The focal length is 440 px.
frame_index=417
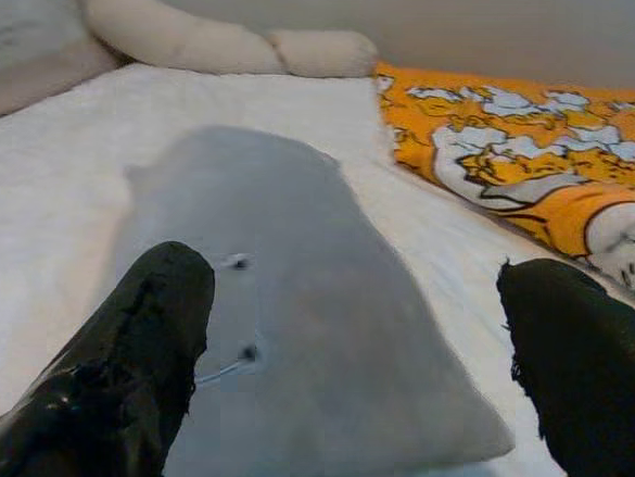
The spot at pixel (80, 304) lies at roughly 17 inches from the camera.
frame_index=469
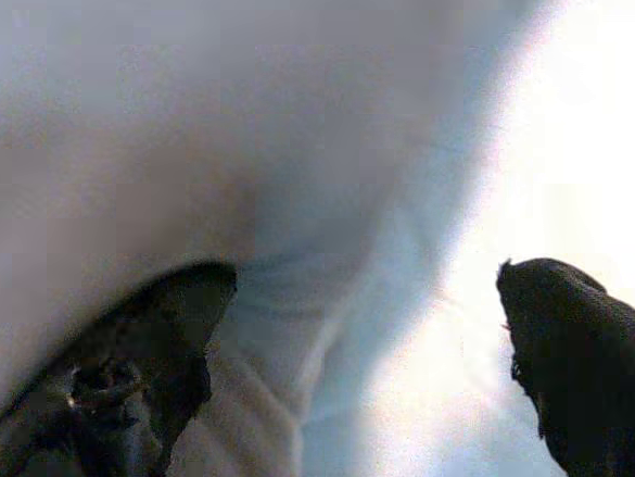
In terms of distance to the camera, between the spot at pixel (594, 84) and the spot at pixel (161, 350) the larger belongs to the spot at pixel (594, 84).
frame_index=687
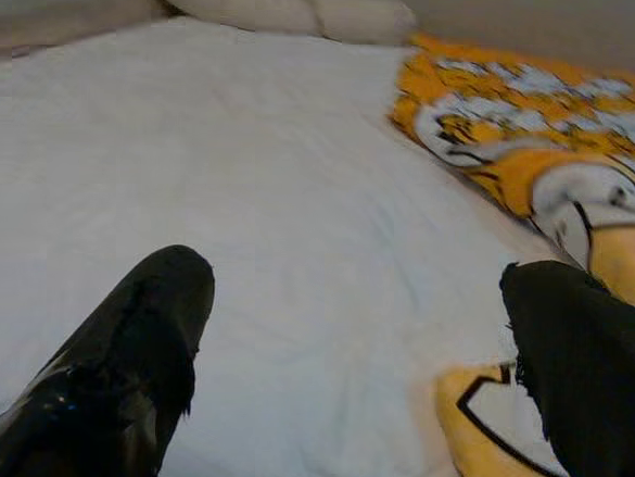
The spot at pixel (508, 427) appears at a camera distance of 10 inches.
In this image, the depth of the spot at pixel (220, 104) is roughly 29 inches.
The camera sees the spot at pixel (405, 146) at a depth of 25 inches.
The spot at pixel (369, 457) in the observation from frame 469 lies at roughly 6 inches from the camera.
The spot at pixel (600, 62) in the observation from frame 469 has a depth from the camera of 8 inches.
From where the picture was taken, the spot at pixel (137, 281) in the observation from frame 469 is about 3 inches away.
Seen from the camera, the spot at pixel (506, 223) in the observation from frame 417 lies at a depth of 22 inches.
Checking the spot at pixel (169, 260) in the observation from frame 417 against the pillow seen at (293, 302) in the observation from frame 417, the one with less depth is the spot at pixel (169, 260) in the observation from frame 417.
